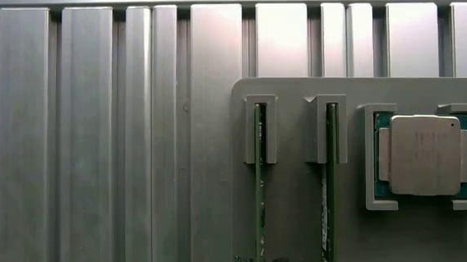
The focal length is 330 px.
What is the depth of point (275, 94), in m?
0.189
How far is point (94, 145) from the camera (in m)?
0.194
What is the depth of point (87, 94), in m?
0.196
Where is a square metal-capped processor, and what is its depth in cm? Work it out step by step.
Pixel: (425, 141)
Edges: (425, 115), (425, 195)
Span in the image = 195 - 115 = 80 px
True span ≈ 4.3 cm
Depth = focal length · true span / span in the image = 330 · 4.3 / 80 = 17.7 cm
